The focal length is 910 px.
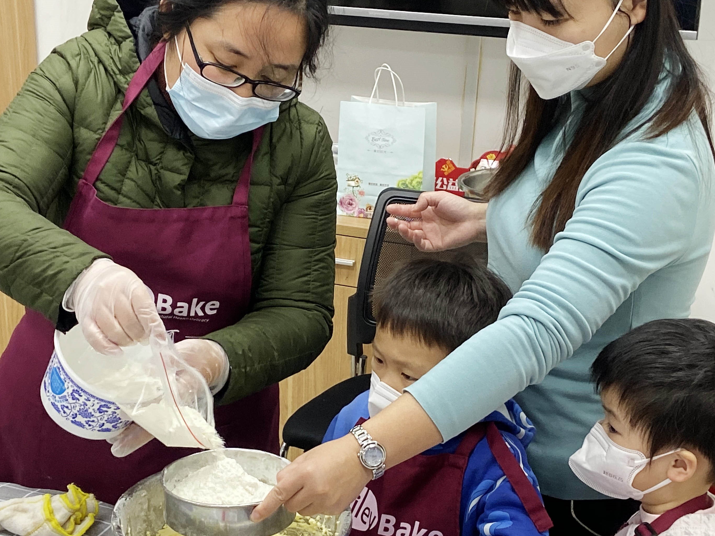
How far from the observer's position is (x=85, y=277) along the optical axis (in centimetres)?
110

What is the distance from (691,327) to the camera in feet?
3.86

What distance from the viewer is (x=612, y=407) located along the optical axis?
3.87ft

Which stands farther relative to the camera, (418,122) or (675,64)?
(418,122)

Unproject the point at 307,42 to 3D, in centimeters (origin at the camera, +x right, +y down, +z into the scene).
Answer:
(-7, -33, 131)

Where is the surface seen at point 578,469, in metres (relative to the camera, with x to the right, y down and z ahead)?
(0.29, 0.27, 1.20)

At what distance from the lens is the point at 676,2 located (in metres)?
2.36

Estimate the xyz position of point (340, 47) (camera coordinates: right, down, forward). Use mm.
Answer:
(-53, -686, 2825)

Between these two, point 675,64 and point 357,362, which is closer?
point 675,64

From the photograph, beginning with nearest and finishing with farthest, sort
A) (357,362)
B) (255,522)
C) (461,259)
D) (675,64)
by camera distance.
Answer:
(255,522) → (675,64) → (461,259) → (357,362)

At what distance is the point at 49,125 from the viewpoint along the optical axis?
1314 mm

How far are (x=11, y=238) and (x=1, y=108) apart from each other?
2091 millimetres

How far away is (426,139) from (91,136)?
137cm

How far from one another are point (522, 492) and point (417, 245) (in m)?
0.51

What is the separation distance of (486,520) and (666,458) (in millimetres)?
243

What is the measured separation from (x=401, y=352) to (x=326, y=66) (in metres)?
1.61

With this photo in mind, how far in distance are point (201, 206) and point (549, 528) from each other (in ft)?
2.28

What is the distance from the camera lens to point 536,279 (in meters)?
1.07

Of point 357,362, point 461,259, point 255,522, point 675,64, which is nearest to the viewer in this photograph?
point 255,522

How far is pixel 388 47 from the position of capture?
9.13ft

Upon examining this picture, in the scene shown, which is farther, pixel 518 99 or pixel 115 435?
pixel 518 99

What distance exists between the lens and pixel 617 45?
117cm

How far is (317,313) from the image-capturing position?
4.88 ft
